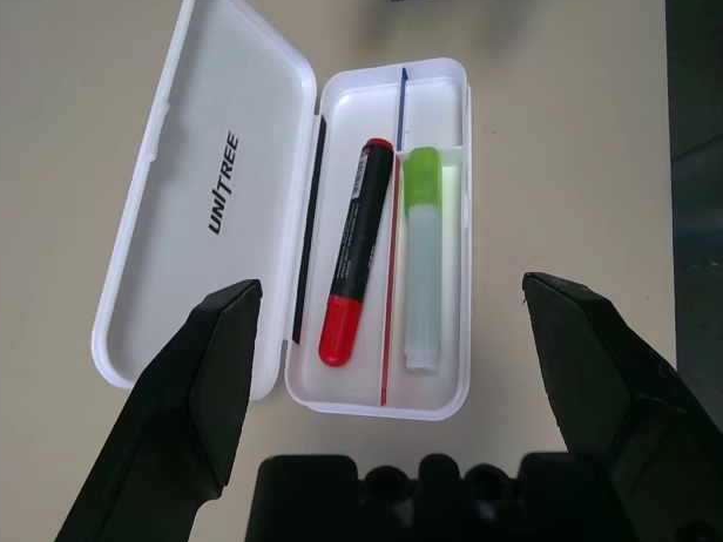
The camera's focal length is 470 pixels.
Which one is closer up, the pale highlighter at 423,269 or the spot at 553,467?

The spot at 553,467, it seems.

What's the distance between the spot at 468,453 and the pale highlighter at 423,269? In inches, please.

Roughly 3.5 inches in a straight line.

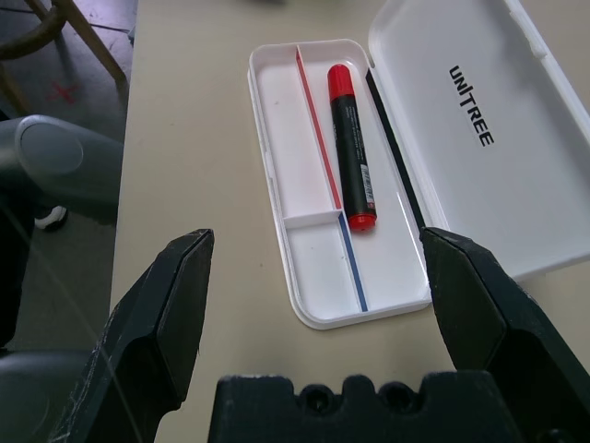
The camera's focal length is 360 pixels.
Which one is closer up, the spot at 513,382 or the spot at 223,49?

The spot at 513,382, it seems.

What's the distance between the red marker at 351,148 and the spot at 403,33? In inches, please.

Roughly 3.5 inches in a straight line.

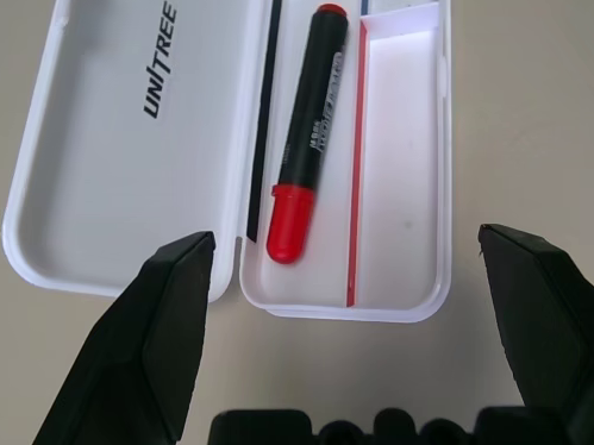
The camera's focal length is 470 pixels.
Which one is closer up, the spot at 558,236 or the spot at 519,4?

The spot at 558,236, it seems.

What's the distance between the rounded rectangular pencil case at 407,195 and the spot at 233,26? In inches, please.

Roughly 4.7 inches in a straight line.

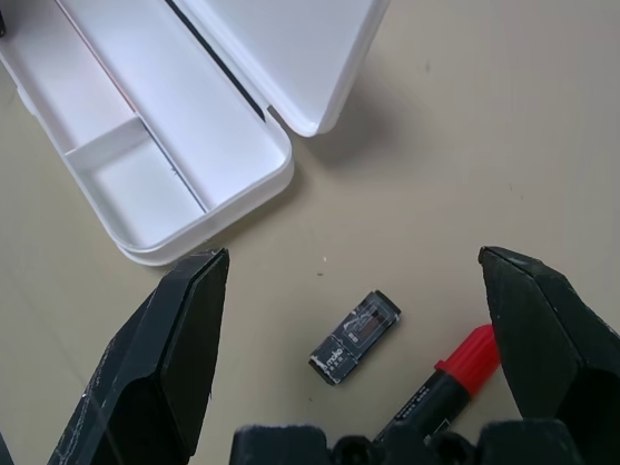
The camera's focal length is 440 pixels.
Which one is closer up, the spot at 66,276 or the spot at 176,398?

The spot at 176,398, it seems.

What's the distance between the red-and-black marker at 449,385 and the small dark block at 355,335? In inches, please.

Roughly 1.7 inches in a straight line.

